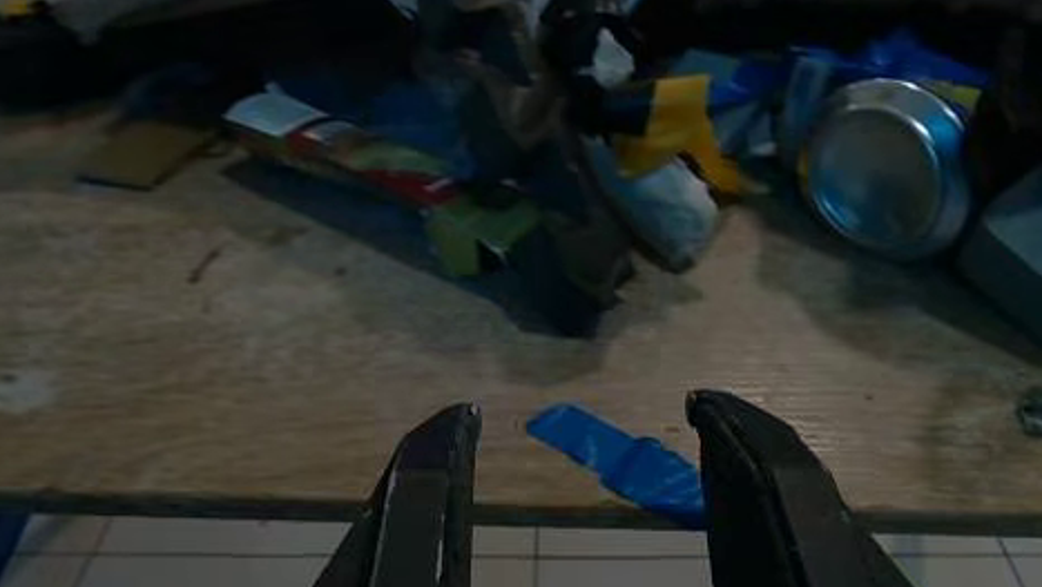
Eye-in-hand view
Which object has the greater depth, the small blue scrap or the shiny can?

The shiny can is deeper.

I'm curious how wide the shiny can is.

Somewhere near 5.6 cm.

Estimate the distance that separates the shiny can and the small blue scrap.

Best guess: 14.1 cm.

